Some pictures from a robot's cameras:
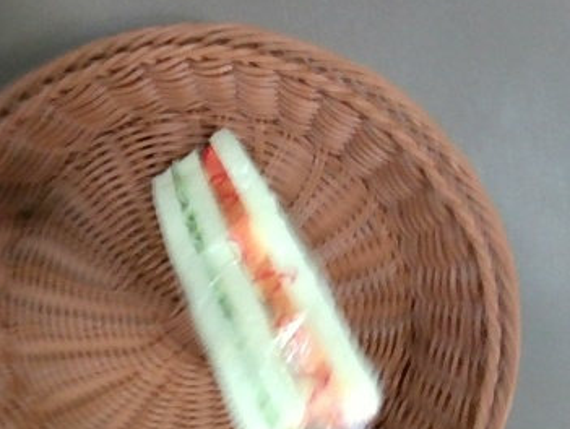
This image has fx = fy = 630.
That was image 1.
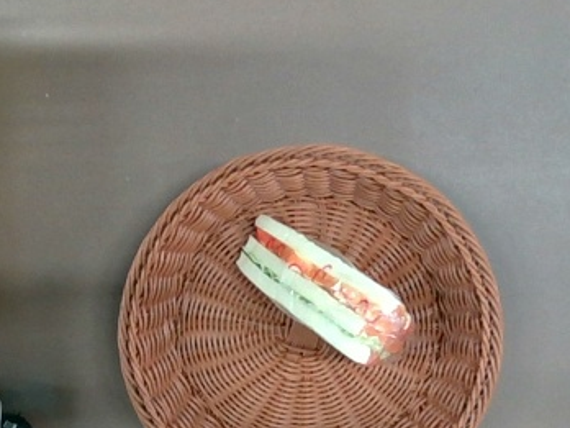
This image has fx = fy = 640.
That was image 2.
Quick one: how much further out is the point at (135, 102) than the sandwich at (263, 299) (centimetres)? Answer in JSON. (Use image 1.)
{"value_cm": 5.5}
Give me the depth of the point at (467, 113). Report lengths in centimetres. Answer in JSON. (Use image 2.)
{"value_cm": 52.9}
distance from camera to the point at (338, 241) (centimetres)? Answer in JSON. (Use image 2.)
{"value_cm": 51.6}
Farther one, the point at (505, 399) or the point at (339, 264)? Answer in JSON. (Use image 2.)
{"value": "point at (505, 399)"}
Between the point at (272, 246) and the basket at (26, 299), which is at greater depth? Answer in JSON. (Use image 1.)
{"value": "basket at (26, 299)"}
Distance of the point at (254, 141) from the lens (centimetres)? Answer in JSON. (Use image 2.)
{"value_cm": 53.2}
